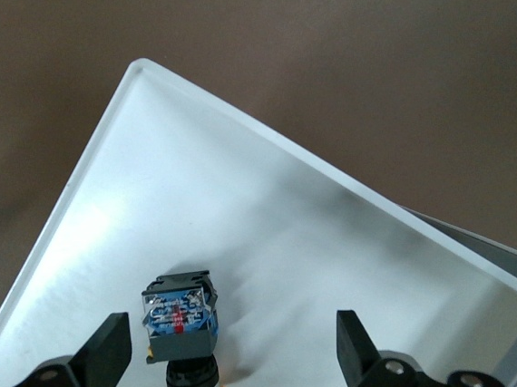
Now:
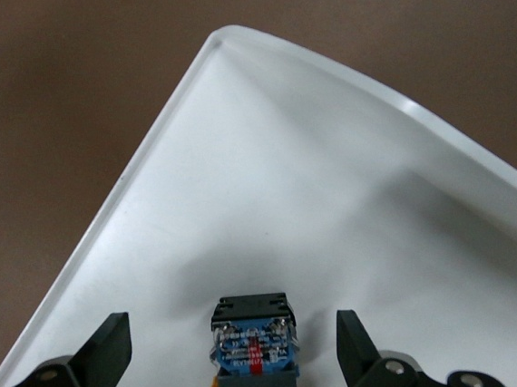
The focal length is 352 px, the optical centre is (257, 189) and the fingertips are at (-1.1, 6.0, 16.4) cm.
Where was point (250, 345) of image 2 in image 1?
[173, 312]
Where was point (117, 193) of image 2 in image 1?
[67, 196]
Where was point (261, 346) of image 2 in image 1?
[181, 312]
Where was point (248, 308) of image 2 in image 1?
[173, 283]
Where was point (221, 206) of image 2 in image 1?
[153, 201]
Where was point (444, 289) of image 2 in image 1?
[336, 261]
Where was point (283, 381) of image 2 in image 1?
[200, 337]
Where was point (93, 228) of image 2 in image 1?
[50, 224]
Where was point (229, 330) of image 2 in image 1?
[156, 301]
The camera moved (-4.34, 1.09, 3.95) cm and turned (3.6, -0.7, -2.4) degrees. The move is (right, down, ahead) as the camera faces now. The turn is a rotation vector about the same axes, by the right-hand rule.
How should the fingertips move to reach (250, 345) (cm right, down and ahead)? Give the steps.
Same point in image 1: (173, 312)
Lens distortion: small
Corrected for the turn = (173, 312) rotated by (-3.6, 0.7, 2.4) degrees = (170, 333)
Shift in x = 170 - 250 = -80 px
Pixels from centre = 170 - 257 = -87 px
Depth = (focal length × move right - pixels from centre × move ahead) / shift = (352 × (-4.34) - (-87) × 3.95) / (-80) = (-1527.68 - (-343.65)) / (-80) = -1184.03 / (-80) = 14.8 cm
Right of the camera = (x - centre x) × depth / focal length = (250 - 257) × 14.8 / 352 = -0.3 cm
Down from the camera = (y - centre y) × depth / focal length = (345 - 189) × 14.8 / 352 = 6.6 cm
Offset = (right, down, depth) - fingertips = (-0.3, 6.6, 14.8) - (-1.1, 6.0, 16.4) = (0.8, 0.6, -1.6) cm
If I closed now, would that point be between the fingertips? yes
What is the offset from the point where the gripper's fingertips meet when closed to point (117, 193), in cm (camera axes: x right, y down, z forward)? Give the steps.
Same point in image 1: (67, 196)
Lens distortion: small
Corrected for the turn = (67, 196) rotated by (-3.6, 0.7, 2.4) degrees = (71, 210)
Shift in x = 71 - 117 = -46 px
Pixels from centre = 71 - 257 = -186 px
Depth = (focal length × move right - pixels from centre × move ahead) / shift = (352 × (-4.34) - (-186) × 3.95) / (-46) = (-1527.68 - (-734.7)) / (-46) = -792.98 / (-46) = 17.2 cm
Right of the camera = (x - centre x) × depth / focal length = (117 - 257) × 17.2 / 352 = -6.8 cm
Down from the camera = (y - centre y) × depth / focal length = (193 - 189) × 17.2 / 352 = 0.2 cm
Offset = (right, down, depth) - fingertips = (-6.8, 0.2, 17.2) - (-1.1, 6.0, 16.4) = (-5.7, -5.8, 0.8) cm
If I closed now, would that point be between the fingertips? no
